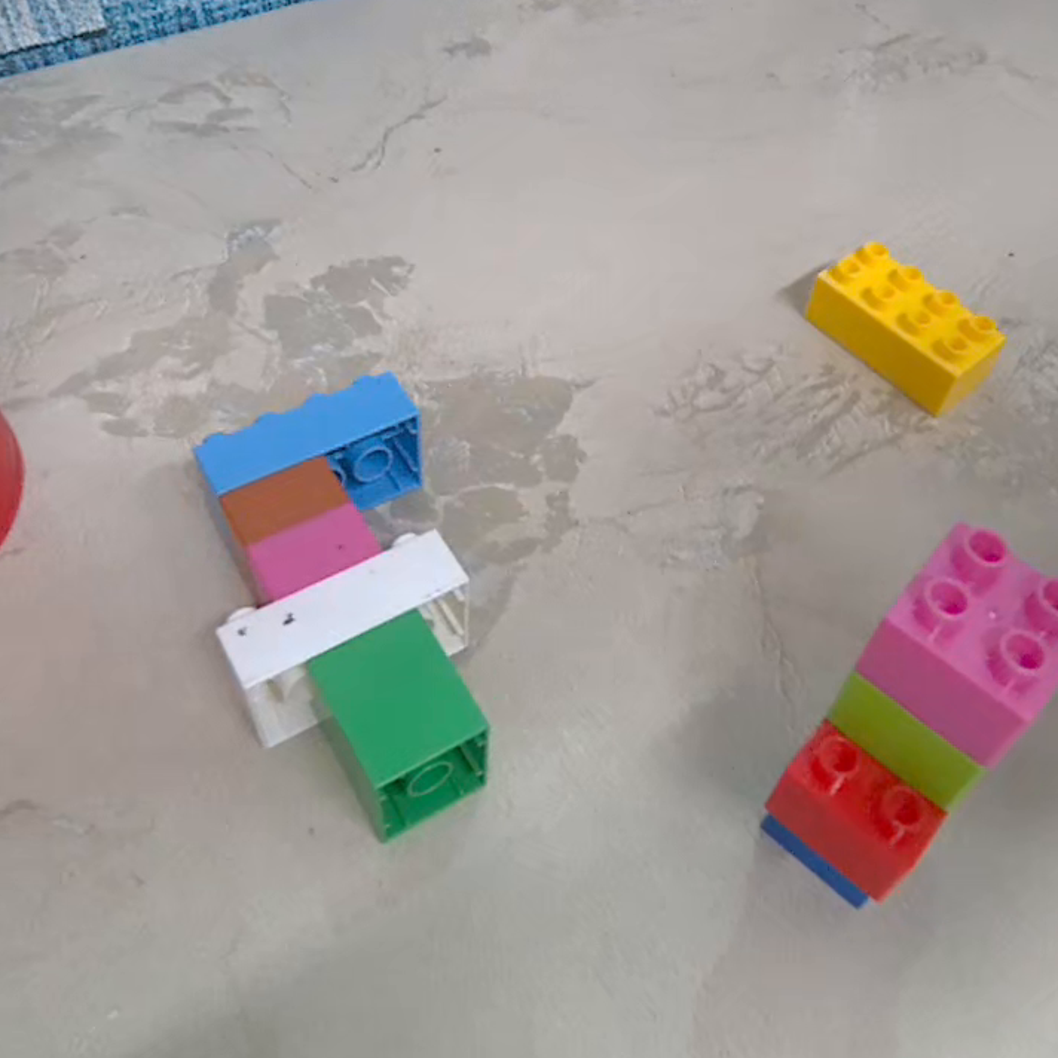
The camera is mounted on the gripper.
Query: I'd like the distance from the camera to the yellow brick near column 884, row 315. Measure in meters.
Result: ~0.363 meters
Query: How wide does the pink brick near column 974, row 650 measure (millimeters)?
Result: ~34 millimeters
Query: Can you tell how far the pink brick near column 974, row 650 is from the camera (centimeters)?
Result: ~20.3 centimeters
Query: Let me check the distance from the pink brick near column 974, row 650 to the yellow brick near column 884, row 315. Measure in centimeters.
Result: ~19.6 centimeters
